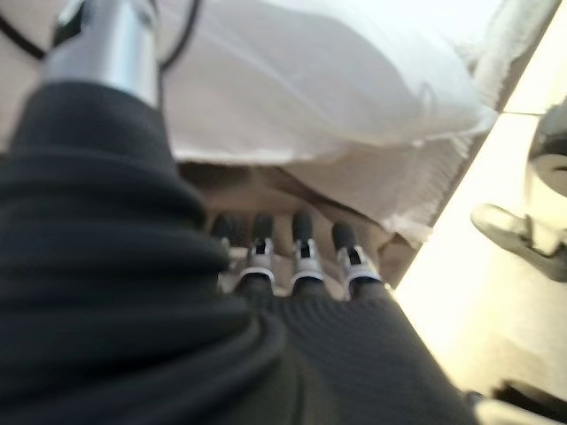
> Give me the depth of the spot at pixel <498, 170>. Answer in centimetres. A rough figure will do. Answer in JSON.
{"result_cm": 53}
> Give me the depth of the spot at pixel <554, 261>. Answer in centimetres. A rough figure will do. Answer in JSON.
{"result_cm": 42}
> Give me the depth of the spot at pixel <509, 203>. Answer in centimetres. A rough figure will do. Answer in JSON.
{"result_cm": 51}
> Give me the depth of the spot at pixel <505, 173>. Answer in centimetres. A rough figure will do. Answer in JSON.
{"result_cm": 53}
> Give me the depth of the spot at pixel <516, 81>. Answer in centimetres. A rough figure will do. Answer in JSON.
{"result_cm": 50}
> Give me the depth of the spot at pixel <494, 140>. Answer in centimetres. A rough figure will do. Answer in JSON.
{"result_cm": 56}
